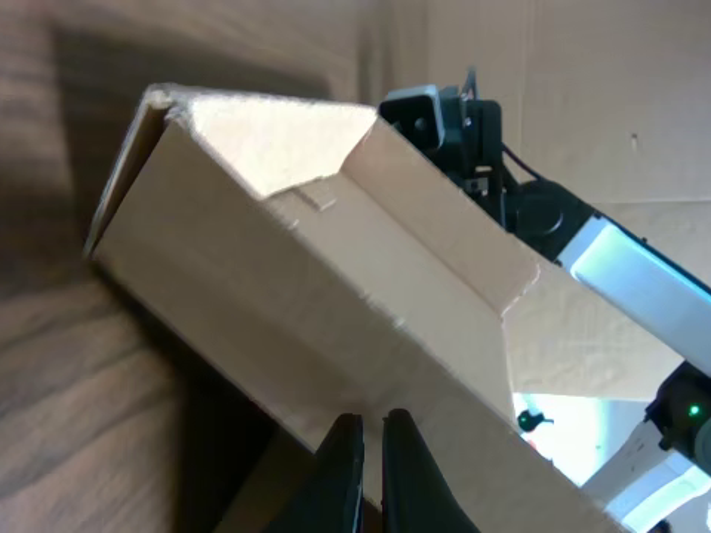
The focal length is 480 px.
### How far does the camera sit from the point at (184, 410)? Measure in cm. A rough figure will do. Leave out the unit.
15

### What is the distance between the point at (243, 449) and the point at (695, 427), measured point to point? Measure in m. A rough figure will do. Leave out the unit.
0.40

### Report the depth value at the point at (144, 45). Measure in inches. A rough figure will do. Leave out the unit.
5

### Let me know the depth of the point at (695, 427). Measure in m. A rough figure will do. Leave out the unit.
0.40

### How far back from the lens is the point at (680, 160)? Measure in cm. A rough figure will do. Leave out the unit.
84

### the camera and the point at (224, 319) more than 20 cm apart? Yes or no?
No

